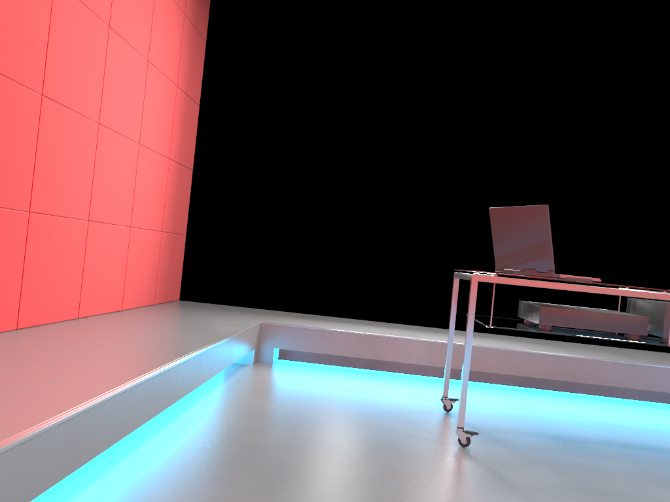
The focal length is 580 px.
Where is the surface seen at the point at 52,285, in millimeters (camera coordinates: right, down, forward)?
(-1305, 158, 2676)

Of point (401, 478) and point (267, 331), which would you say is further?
point (267, 331)

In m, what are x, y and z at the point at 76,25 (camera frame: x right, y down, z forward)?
(-1.19, -1.04, 2.66)

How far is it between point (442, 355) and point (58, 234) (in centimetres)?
220

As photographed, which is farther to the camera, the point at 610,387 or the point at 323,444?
the point at 610,387

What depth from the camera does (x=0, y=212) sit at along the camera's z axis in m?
2.27

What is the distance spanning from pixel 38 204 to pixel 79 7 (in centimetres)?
94

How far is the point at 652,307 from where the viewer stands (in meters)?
2.47

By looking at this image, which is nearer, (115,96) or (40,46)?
(40,46)

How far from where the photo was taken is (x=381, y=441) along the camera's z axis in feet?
7.32

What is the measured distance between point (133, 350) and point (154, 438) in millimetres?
391

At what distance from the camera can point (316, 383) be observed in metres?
3.15

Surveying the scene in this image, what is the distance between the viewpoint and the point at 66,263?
2.78 metres

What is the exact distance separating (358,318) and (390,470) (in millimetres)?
2411

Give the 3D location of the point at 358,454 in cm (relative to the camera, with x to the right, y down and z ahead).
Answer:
(8, 72, 205)

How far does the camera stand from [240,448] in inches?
78.7

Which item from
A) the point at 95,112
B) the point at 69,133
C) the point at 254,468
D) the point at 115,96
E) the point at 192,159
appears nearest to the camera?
the point at 254,468

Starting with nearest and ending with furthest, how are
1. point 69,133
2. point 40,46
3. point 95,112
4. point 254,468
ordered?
point 254,468
point 40,46
point 69,133
point 95,112

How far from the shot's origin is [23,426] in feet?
4.14

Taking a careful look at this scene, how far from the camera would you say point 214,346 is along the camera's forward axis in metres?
2.57

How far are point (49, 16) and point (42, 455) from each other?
1952 mm

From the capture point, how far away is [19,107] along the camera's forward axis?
2317 mm

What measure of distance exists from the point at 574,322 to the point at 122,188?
2456mm
